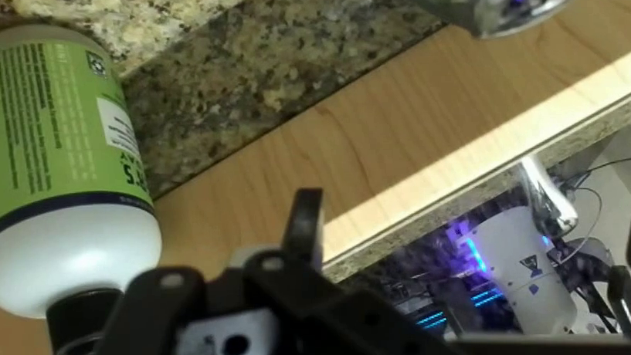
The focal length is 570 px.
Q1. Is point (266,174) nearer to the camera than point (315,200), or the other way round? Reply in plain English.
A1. Measured from the camera, the closer of point (315,200) and point (266,174) is point (315,200).

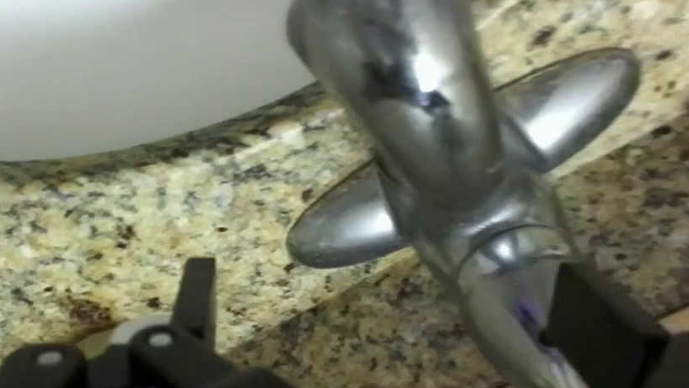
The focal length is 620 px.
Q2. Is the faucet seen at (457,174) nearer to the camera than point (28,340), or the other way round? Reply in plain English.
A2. Measured from the camera, the closer of point (28,340) and the faucet seen at (457,174) is the faucet seen at (457,174).

